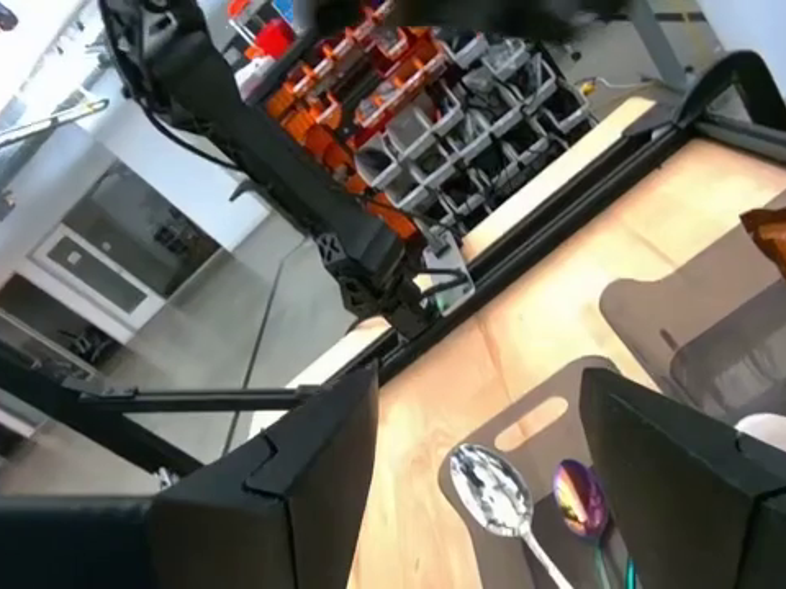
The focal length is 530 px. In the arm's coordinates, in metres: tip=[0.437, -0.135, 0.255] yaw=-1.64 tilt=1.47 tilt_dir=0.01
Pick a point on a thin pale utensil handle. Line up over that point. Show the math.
Thin pale utensil handle: pixel (528, 534)
Spot straight below the gripper: below the picture
Offset right in the picture ≈ -0.094 m
Offset up in the picture ≈ 0.131 m
Picture right, in the arm's axes = (cos(yaw), sin(yaw)) = (cos(-1.64), sin(-1.64)) = (-0.069, -0.998)
Picture up, in the arm's axes = (-sin(yaw), cos(yaw)) = (0.998, -0.069)
Move = offset right × picture right + offset up × picture up = -0.094 × (-0.069, -0.998) + 0.131 × (0.998, -0.069) = (0.137, 0.085) m
Goal = tip + move = (0.437, -0.135) + (0.137, 0.085) = (0.574, -0.050) m
Length of the move = √(0.137² + 0.085²) = 0.161 m
Lined up before moving (within 0.02 m)? 0.161 ≥ 0.02, so no
